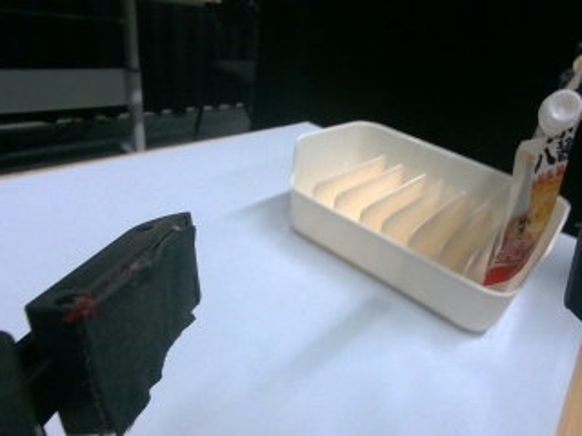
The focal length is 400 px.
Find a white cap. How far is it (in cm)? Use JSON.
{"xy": [561, 109], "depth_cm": 23.8}
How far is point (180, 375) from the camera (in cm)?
23.9
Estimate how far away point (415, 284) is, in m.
0.323
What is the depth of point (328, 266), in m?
0.361
